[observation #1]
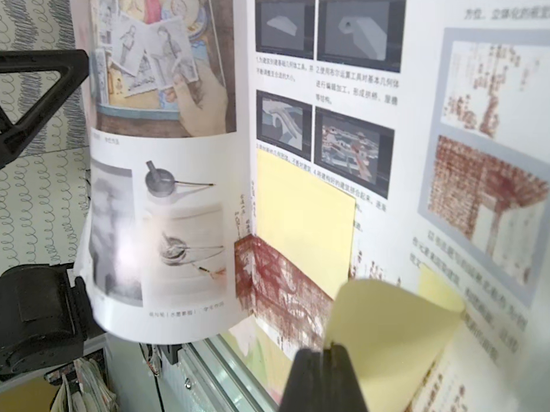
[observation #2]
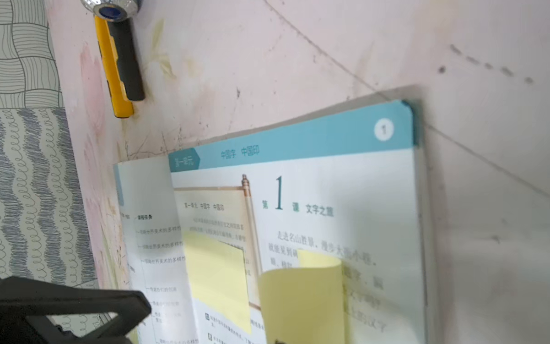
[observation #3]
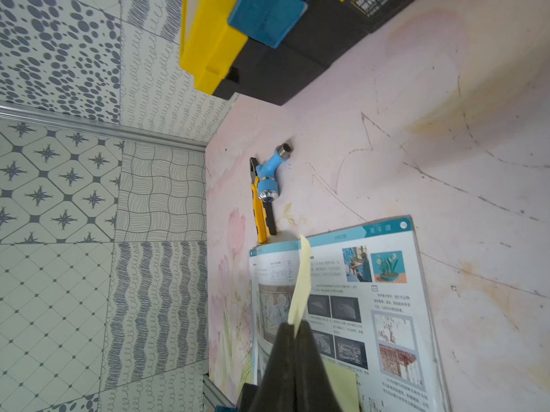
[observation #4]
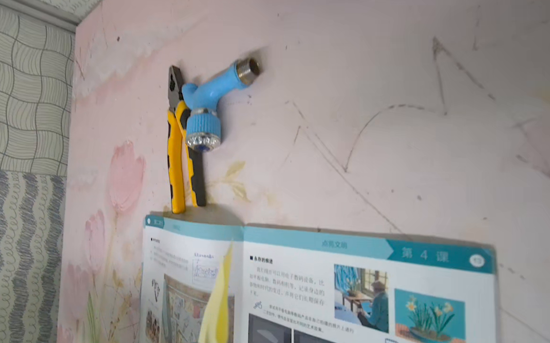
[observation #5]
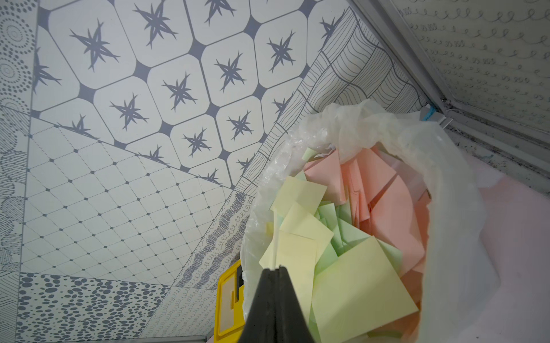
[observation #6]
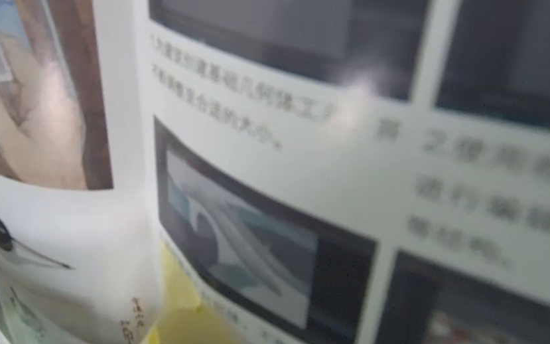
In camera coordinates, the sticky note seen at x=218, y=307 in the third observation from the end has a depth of 100 mm.
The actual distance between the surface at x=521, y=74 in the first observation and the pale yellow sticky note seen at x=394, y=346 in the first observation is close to 82 mm.
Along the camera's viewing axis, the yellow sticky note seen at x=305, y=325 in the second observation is 113 mm out.
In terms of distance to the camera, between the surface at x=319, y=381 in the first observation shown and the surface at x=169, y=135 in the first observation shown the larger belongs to the surface at x=169, y=135 in the first observation shown.
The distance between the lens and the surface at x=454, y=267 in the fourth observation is 224 mm.
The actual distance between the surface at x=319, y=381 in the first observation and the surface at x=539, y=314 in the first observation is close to 73 mm.
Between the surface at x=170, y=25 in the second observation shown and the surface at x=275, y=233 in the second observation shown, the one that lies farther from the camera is the surface at x=170, y=25 in the second observation shown.
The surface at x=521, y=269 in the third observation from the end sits 211 mm from the camera.
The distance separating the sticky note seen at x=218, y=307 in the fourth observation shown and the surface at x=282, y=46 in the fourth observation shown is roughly 266 mm.
